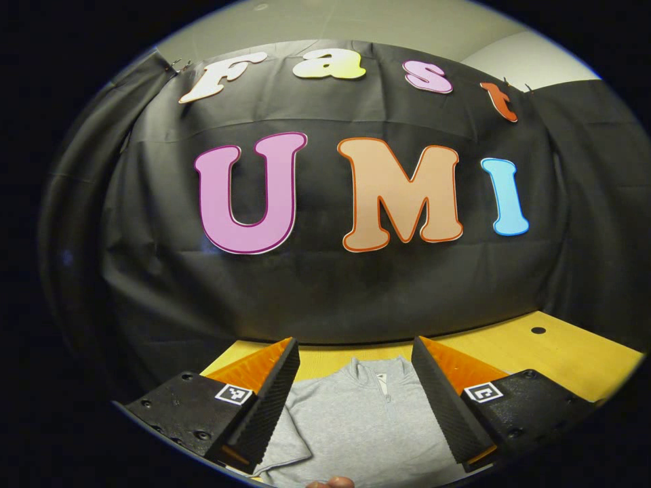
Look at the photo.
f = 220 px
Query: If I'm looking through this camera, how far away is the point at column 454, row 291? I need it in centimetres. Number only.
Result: 47.9
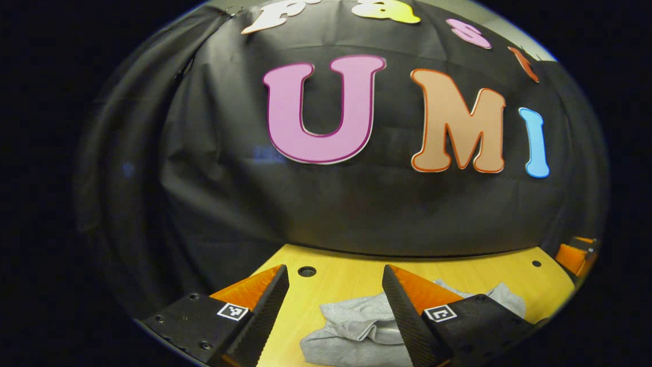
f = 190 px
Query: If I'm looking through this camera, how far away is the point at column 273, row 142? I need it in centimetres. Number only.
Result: 42.8
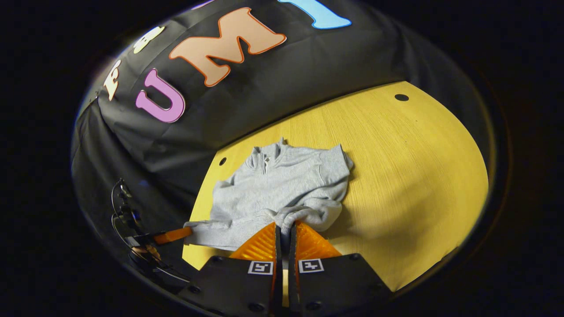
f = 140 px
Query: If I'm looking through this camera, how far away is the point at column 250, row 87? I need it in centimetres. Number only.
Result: 40.1
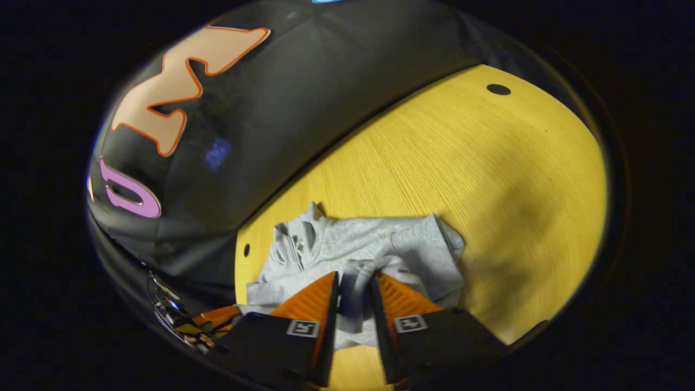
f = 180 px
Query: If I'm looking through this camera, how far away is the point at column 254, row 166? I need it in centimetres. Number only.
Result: 34.0
